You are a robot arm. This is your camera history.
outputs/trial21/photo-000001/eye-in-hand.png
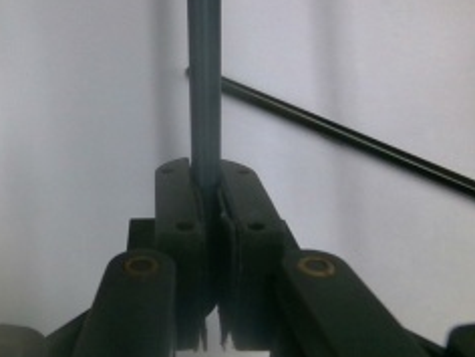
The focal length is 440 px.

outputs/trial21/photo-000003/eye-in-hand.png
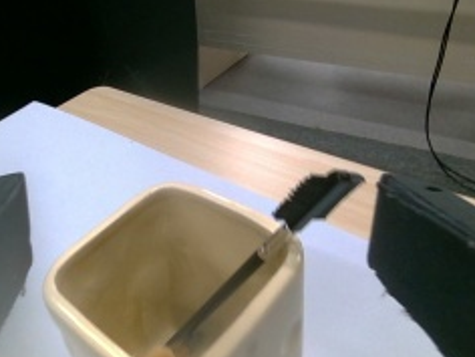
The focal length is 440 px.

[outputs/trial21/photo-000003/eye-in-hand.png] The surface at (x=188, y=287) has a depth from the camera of 23.6 centimetres.
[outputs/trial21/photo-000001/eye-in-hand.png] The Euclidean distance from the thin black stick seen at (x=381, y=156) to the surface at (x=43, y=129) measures 12.5 centimetres.
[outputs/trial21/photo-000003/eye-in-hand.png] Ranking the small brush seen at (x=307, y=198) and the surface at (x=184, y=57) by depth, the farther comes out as the surface at (x=184, y=57).
